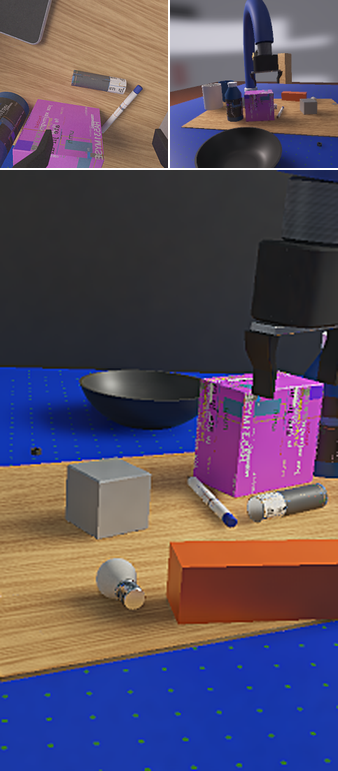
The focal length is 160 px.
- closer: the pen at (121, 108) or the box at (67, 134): the box
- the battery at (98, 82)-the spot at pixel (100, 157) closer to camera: the spot at pixel (100, 157)
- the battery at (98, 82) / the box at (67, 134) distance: 2.9 inches
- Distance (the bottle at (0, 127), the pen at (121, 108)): 6.2 inches
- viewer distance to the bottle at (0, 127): 7.3 inches
